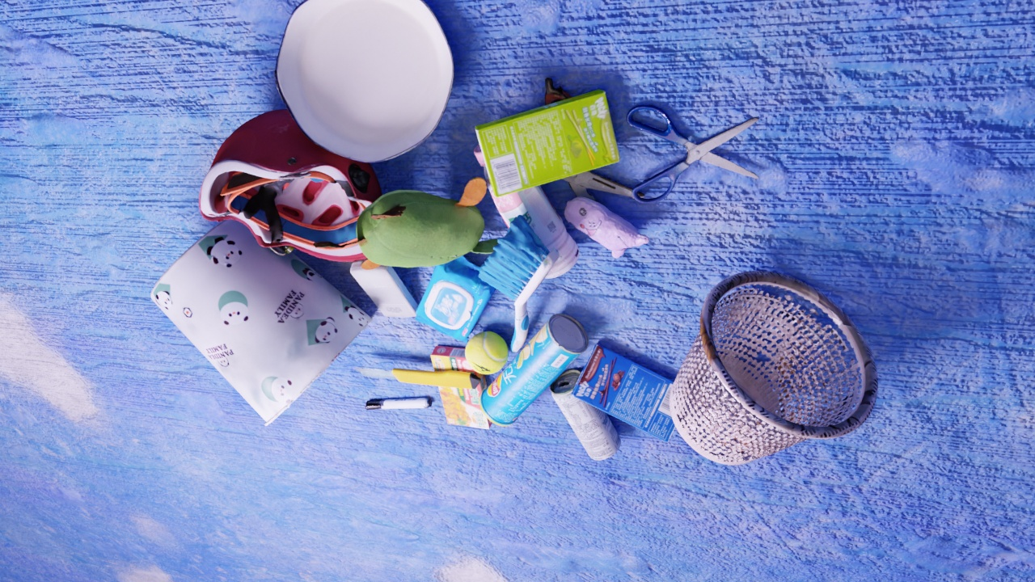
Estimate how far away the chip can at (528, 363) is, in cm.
112.3
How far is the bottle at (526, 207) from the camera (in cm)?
94.7
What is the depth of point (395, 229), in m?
0.90
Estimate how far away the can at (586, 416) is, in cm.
115.3
